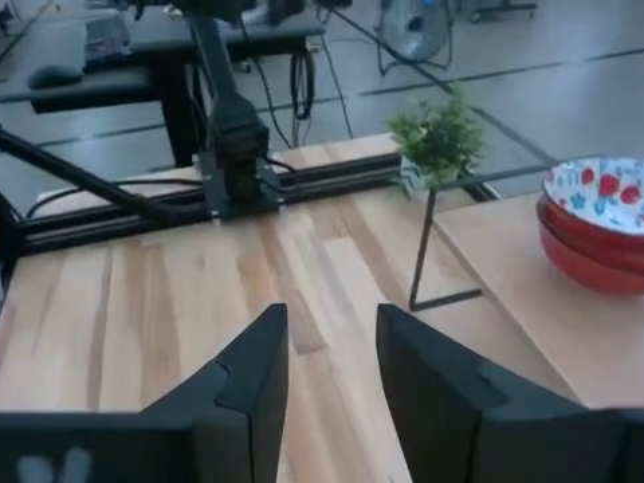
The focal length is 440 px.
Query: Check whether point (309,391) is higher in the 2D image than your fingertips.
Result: No.
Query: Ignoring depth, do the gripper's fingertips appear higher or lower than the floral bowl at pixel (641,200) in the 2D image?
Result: The gripper's fingertips are lower in the 2D image.
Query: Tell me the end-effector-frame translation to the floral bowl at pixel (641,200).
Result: Move the gripper 0.271 meters to the right, 0.033 meters down and 0.241 meters forward.
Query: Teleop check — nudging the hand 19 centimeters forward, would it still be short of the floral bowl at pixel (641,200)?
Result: yes
